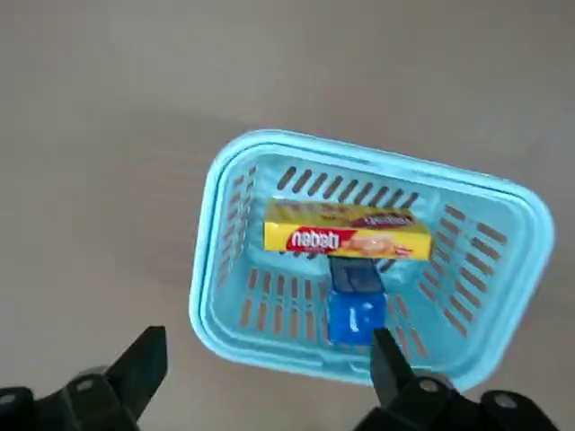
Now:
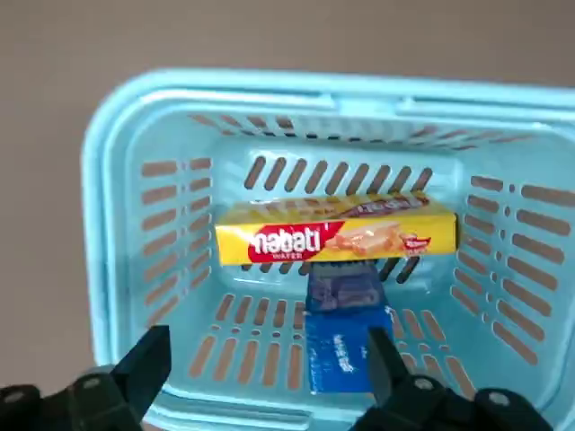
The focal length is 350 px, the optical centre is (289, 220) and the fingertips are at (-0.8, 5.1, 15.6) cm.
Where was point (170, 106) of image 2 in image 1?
[265, 151]
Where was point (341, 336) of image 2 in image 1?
[353, 309]
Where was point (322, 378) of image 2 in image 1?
[337, 334]
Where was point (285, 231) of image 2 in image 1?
[314, 232]
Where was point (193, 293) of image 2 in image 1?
[234, 266]
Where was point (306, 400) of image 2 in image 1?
[320, 348]
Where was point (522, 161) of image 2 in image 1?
[480, 209]
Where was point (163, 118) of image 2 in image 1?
[257, 155]
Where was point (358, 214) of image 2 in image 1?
[365, 224]
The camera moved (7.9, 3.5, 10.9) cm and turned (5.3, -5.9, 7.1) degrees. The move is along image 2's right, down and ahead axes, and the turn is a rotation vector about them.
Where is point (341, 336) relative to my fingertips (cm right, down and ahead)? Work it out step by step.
In image 1: (353, 309)
Lens distortion: small
Corrected for the turn = (353, 309) rotated by (-5.3, 5.9, -7.1) degrees = (407, 336)
Parallax in x = 407 - 341 = 66 px
Pixels from centre = 407 - 289 = 118 px
Depth = (focal length · move right - pixels from centre · move ahead) / parallax = (350 · 7.9 - 118 · 10.9) / 66 = (2765 - 1286.2) / 66 = 1478.8 / 66 = 22.4 cm
Right of the camera = (x - centre x) · depth / focal length = (341 - 289) · 22.4 / 350 = 3.3 cm
Down from the camera = (y - centre y) · depth / focal length = (336 - 220) · 22.4 / 350 = 7.4 cm
Offset = (right, down, depth) - fingertips = (3.3, 7.4, 22.4) - (-0.8, 5.1, 15.6) = (4.1, 2.3, 6.8) cm
Would closing now pinch that exact spot? no
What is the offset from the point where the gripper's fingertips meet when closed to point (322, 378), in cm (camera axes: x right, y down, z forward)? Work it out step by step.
In image 1: (337, 334)
Lens distortion: small
Corrected for the turn = (337, 334) rotated by (-5.3, 5.9, -7.1) degrees = (393, 364)
Parallax in x = 393 - 322 = 71 px
Pixels from centre = 393 - 289 = 104 px
Depth = (focal length · move right - pixels from centre · move ahead) / parallax = (350 · 7.9 - 104 · 10.9) / 71 = (2765 - 1133.6) / 71 = 1631.4 / 71 = 23.0 cm
Right of the camera = (x - centre x) · depth / focal length = (322 - 289) · 23.0 / 350 = 2.2 cm
Down from the camera = (y - centre y) · depth / focal length = (378 - 220) · 23.0 / 350 = 10.4 cm
Offset = (right, down, depth) - fingertips = (2.2, 10.4, 23.0) - (-0.8, 5.1, 15.6) = (3.0, 5.3, 7.4) cm
Would closing now pinch that exact spot? no
